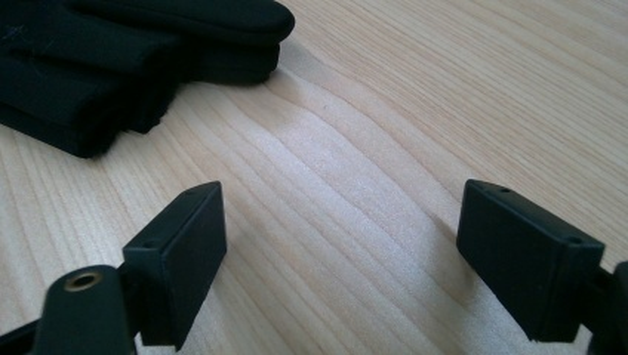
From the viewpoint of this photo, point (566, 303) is 61 mm away.
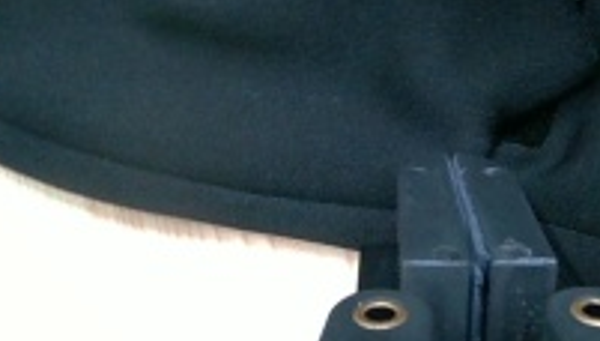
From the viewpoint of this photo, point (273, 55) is 125 mm away.
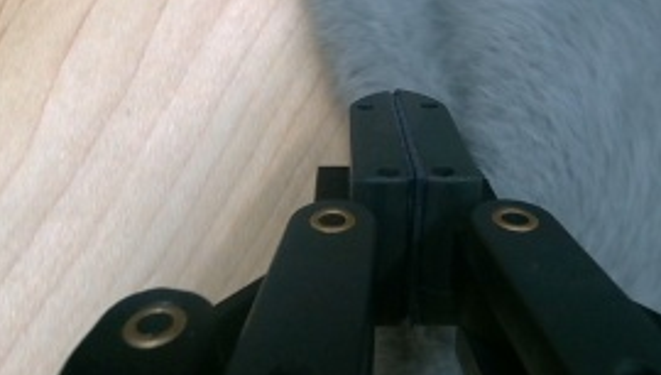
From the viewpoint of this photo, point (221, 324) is 65 mm away.
